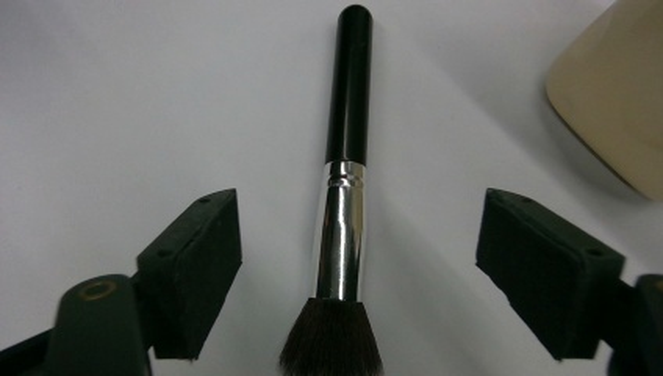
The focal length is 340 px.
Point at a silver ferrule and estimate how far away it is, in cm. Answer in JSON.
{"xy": [340, 240], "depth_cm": 12.1}
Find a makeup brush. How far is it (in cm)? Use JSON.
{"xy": [330, 348], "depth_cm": 10.6}
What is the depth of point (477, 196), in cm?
14.6
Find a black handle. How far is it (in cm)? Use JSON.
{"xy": [349, 115], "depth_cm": 13.8}
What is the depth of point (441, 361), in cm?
12.8
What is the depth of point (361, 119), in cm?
13.9
